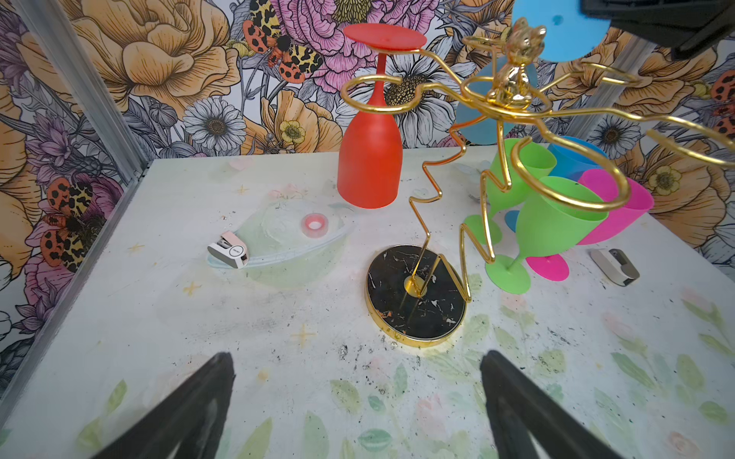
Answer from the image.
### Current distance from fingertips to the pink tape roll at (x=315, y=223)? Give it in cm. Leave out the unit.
40.2

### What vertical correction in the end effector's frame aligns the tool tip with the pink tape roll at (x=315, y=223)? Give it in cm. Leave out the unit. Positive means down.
13.4

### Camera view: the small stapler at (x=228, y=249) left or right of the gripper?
left

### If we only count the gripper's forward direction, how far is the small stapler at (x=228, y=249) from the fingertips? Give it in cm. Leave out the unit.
28.7

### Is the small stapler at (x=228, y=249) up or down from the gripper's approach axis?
down

